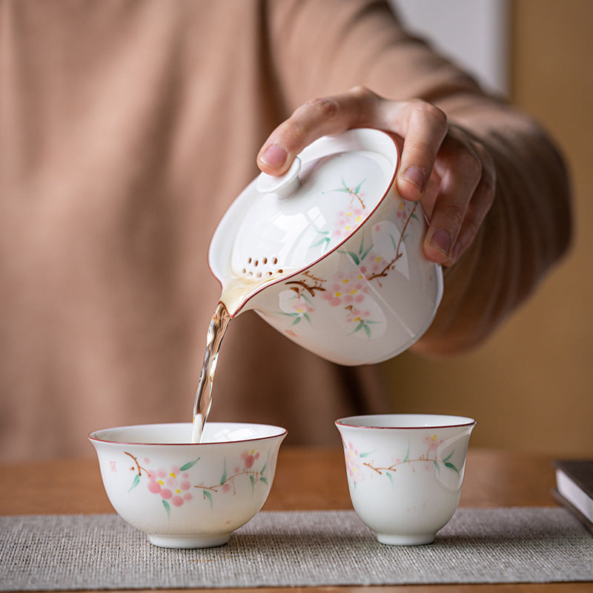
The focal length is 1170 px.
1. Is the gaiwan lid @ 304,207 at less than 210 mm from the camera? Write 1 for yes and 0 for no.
0
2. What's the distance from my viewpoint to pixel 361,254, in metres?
0.490 m
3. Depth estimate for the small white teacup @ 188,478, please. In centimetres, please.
48.3 cm
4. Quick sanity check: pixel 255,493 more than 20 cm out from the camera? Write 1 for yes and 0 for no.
1
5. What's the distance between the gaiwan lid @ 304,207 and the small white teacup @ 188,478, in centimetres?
12.4 cm
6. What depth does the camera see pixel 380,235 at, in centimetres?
49.4 cm
